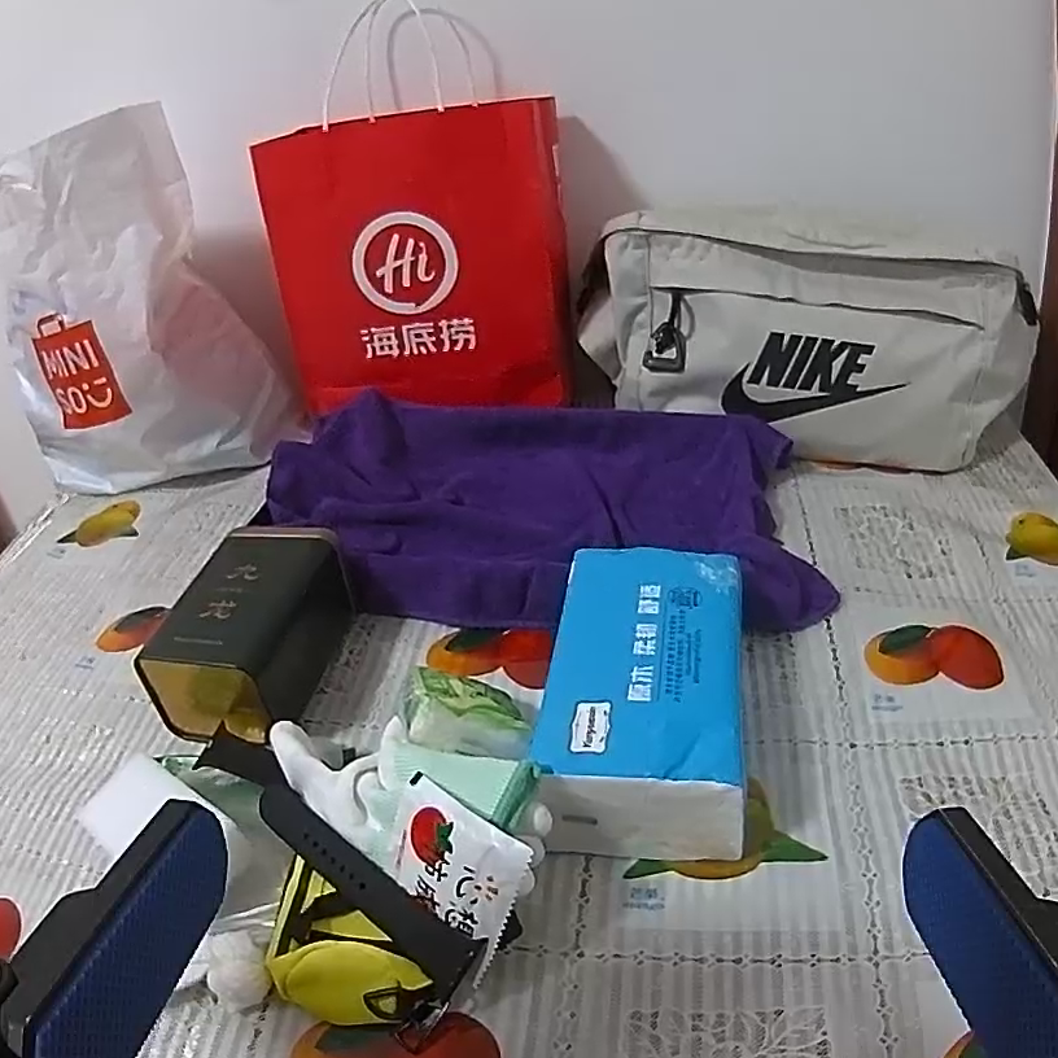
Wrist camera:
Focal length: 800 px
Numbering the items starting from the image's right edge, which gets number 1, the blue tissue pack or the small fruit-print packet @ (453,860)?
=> the blue tissue pack
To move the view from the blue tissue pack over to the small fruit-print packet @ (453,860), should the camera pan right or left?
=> left
